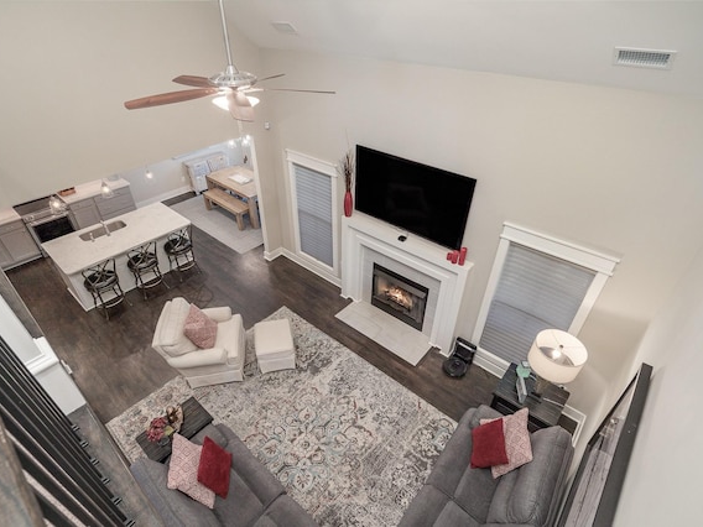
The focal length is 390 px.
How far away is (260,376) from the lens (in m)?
5.14

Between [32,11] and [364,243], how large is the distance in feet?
14.1

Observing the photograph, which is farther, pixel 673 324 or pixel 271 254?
pixel 271 254

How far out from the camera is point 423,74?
3.97 meters

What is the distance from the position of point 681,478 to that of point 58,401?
330 centimetres

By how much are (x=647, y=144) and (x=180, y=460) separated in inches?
181

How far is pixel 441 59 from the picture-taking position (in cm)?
372

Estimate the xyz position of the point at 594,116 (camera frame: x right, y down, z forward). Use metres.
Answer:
(1.98, -1.20, 3.24)

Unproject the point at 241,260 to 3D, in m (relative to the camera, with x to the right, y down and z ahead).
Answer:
(-2.10, -0.06, 7.34)

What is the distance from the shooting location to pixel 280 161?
6.17 metres

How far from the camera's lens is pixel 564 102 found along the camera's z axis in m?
3.33

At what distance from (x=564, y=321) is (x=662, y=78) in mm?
2387

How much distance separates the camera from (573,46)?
111 inches

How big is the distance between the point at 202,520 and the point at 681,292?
412 cm

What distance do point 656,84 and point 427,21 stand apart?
176 cm

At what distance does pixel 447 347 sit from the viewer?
17.5ft

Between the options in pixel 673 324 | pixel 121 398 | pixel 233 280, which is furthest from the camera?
pixel 233 280

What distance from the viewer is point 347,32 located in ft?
12.8

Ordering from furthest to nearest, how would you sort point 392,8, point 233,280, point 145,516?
point 233,280, point 392,8, point 145,516

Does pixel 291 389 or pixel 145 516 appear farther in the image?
pixel 291 389

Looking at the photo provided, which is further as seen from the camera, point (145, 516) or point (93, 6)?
point (93, 6)

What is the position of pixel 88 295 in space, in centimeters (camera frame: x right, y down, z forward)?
(-422, 51, 605)

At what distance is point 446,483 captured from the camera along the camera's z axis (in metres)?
3.62
